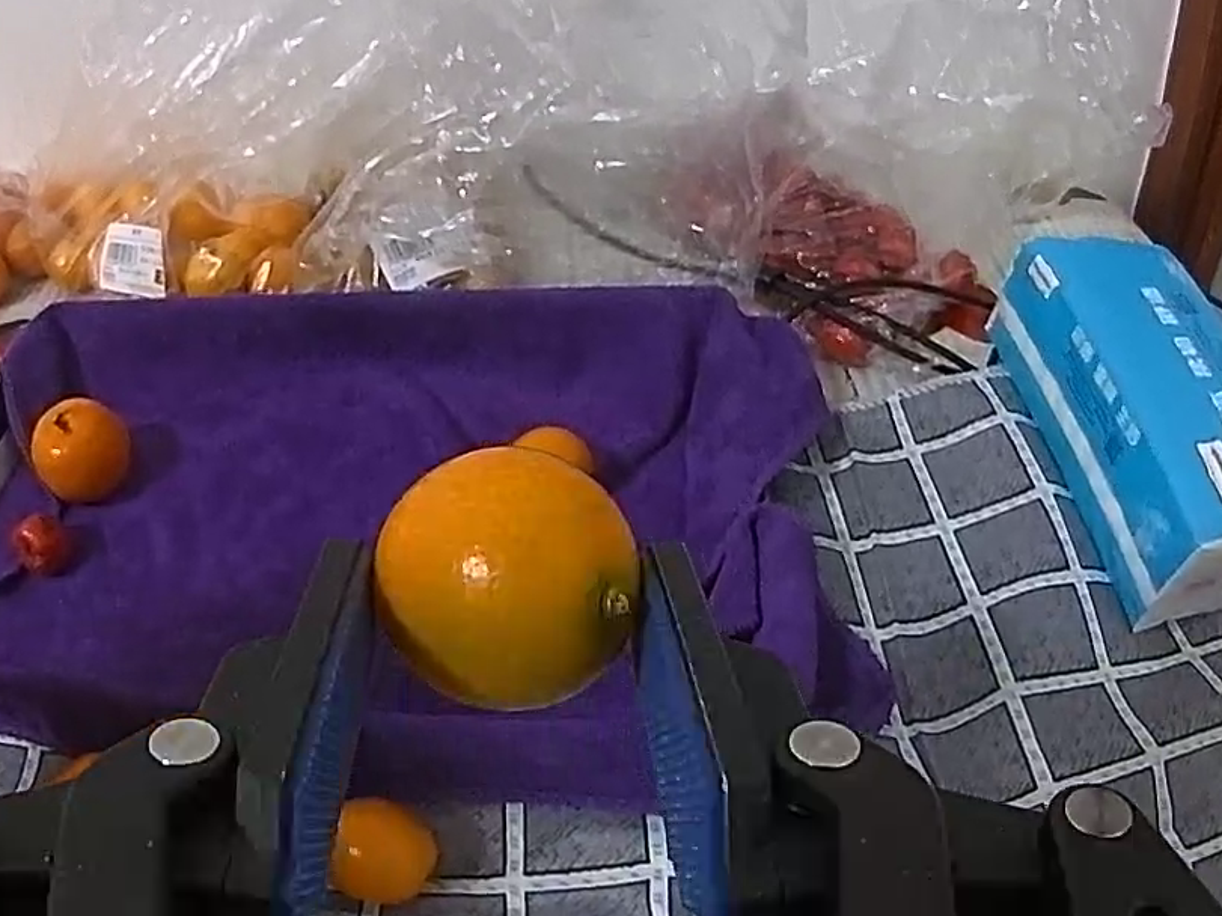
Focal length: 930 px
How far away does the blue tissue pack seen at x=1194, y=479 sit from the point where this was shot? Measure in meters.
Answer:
Estimated at 0.242 m.
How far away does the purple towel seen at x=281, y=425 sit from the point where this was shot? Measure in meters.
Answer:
Estimated at 0.390 m.
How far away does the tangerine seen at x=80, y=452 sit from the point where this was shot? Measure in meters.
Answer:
Estimated at 0.343 m.
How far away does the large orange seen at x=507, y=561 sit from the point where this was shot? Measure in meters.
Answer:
Estimated at 0.105 m.
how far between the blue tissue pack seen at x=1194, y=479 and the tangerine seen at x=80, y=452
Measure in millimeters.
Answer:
I'd say 409 mm.
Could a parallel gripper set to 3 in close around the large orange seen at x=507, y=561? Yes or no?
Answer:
yes
